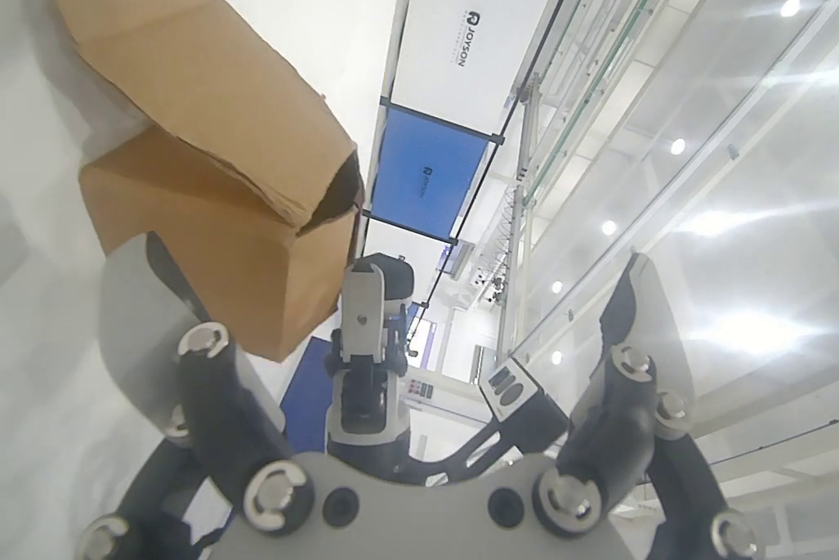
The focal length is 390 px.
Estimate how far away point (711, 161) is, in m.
4.266
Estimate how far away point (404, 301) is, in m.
0.308
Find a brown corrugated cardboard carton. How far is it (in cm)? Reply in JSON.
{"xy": [246, 181], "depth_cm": 13.0}
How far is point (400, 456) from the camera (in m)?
0.248
